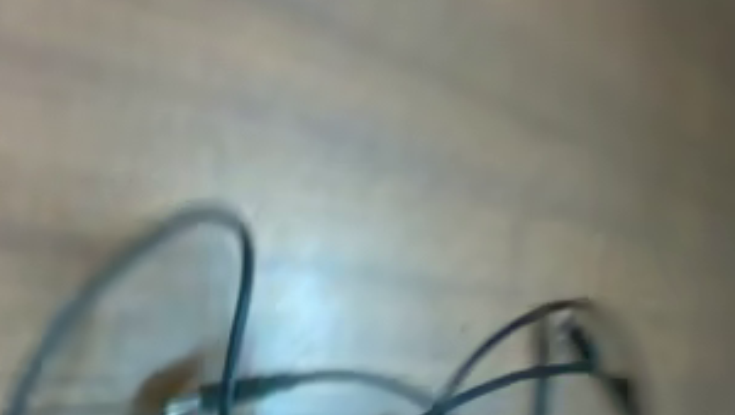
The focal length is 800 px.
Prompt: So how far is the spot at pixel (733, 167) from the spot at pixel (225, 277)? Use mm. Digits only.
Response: 528

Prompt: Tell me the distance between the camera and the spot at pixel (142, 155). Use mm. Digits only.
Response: 288

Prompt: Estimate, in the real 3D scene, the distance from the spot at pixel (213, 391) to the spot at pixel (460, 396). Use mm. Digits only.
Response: 160

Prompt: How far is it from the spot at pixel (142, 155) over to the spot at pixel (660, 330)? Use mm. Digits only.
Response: 441

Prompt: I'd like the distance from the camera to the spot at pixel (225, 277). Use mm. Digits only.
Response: 314

